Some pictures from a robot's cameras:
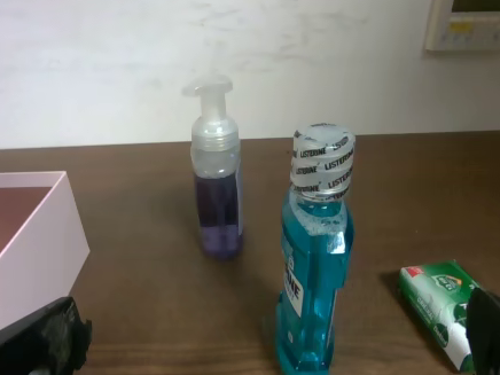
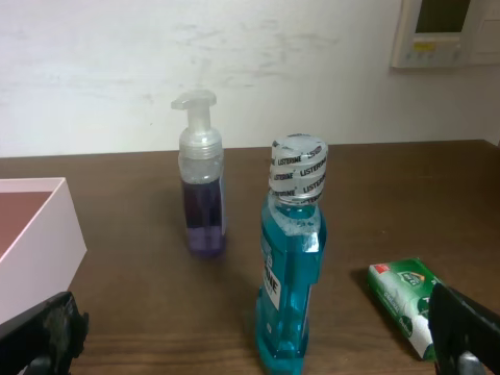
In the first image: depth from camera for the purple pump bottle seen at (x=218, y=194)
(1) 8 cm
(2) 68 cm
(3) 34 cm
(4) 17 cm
3
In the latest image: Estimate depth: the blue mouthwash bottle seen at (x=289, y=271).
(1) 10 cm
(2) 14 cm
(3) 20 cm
3
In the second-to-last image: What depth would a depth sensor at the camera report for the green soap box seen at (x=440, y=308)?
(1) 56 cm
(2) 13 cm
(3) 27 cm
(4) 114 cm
3
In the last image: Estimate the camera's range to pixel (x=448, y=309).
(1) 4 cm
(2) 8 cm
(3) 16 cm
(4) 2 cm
2
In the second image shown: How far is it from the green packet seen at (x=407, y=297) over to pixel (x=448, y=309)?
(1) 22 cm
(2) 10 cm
1
